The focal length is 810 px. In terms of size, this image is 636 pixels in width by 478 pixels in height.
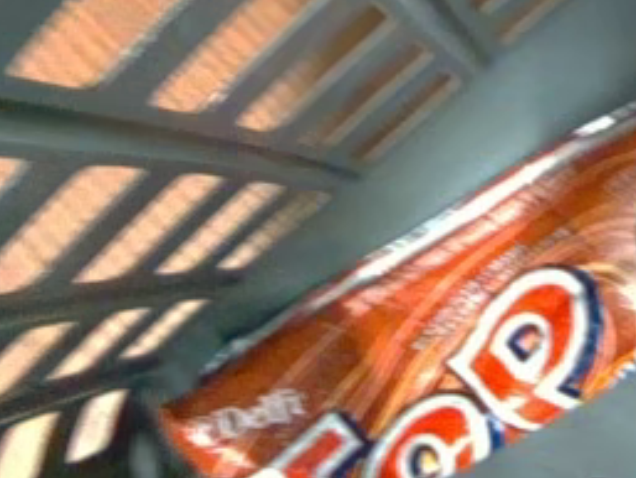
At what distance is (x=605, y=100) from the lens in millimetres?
168

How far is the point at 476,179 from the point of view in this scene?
0.585ft

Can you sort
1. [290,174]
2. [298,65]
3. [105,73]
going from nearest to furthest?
[105,73]
[298,65]
[290,174]

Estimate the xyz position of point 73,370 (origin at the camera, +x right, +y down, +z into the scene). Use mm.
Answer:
(-48, 26, 166)

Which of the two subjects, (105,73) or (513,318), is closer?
(105,73)

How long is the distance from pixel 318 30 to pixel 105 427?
124mm

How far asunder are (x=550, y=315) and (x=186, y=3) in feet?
0.344

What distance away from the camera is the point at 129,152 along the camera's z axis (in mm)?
103

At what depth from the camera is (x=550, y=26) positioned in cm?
16.7

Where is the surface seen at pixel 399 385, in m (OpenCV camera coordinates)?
(0.018, 0.032, 0.176)

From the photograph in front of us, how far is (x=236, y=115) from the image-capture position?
0.372ft

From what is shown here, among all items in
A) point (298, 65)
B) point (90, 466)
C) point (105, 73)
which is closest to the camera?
point (105, 73)

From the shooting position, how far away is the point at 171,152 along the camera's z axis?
11.1cm

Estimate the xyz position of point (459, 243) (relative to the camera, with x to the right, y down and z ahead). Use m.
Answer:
(0.032, 0.001, 0.176)

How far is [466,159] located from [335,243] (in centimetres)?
3.6

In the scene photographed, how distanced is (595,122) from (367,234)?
5.7 cm

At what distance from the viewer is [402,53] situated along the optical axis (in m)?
0.132

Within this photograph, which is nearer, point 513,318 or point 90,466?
point 513,318

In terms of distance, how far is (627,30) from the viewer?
16.6cm

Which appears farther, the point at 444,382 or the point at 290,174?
the point at 444,382

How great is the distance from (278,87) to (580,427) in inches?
4.35

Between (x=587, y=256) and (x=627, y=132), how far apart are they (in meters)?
0.026

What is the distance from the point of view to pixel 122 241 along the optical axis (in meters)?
0.126
